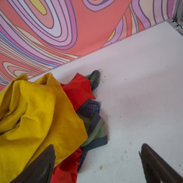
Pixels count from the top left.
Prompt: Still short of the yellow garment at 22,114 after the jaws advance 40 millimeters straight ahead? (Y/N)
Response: Y

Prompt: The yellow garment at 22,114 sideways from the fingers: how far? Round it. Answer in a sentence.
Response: The lateral offset of the yellow garment at 22,114 from the gripper fingertips is 14 centimeters left.

